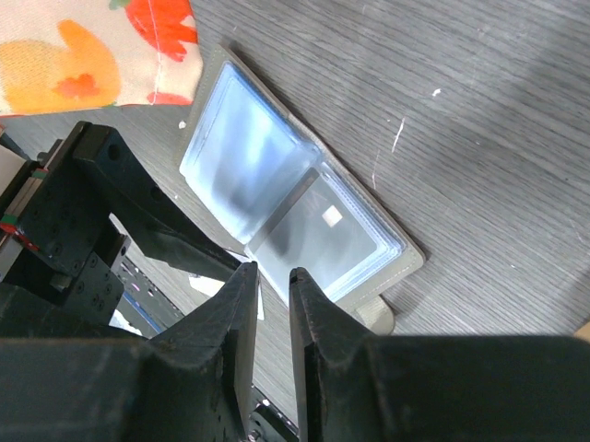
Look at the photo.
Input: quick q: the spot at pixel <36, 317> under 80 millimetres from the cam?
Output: no
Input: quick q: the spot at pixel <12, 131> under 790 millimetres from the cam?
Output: yes
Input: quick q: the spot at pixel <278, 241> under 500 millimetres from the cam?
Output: yes
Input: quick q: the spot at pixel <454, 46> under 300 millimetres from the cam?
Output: yes
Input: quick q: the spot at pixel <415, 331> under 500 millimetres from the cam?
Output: yes
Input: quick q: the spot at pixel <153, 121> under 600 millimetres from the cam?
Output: yes
